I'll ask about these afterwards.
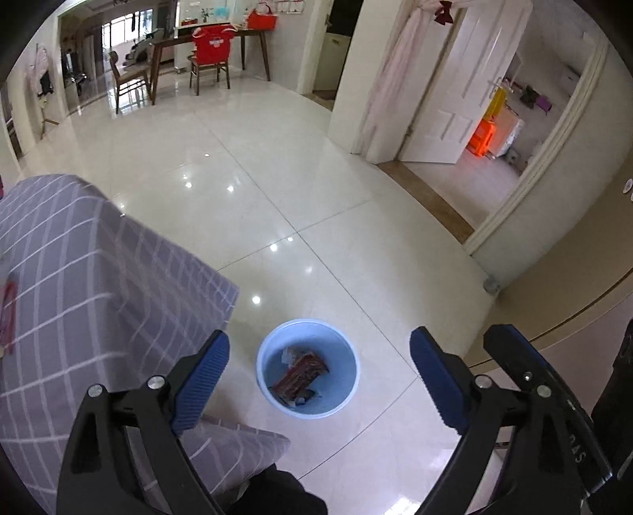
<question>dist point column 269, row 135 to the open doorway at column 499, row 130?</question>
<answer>2.794 m.</answer>
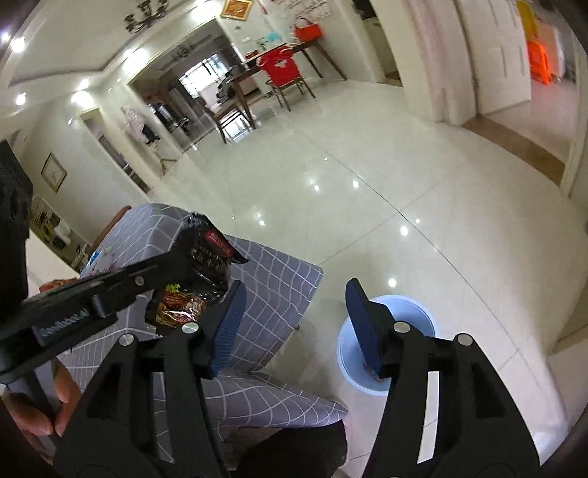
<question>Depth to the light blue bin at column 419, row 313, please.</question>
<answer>0.471 m.</answer>
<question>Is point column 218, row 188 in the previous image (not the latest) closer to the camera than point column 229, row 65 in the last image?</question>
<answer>Yes.</answer>
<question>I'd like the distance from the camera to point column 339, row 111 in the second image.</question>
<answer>1.939 m.</answer>
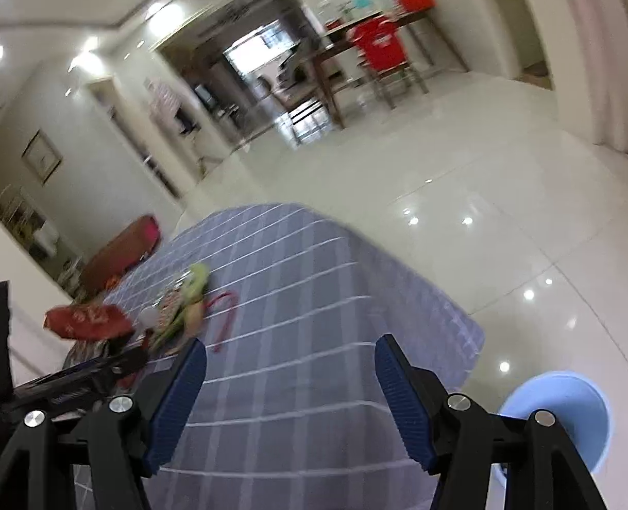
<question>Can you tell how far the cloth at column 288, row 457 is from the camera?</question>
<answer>0.138 m.</answer>
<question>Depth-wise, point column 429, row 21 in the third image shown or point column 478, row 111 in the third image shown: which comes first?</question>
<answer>Point column 478, row 111 in the third image shown.</answer>
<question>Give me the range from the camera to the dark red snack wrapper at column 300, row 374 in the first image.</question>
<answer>0.692 m.</answer>
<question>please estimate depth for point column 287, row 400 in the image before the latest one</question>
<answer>0.280 m.</answer>
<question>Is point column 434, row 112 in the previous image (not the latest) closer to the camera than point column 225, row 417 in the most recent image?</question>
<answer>No.</answer>
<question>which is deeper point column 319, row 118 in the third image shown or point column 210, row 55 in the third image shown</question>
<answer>Point column 210, row 55 in the third image shown.</answer>
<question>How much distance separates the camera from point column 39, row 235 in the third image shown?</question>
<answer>2.600 m.</answer>
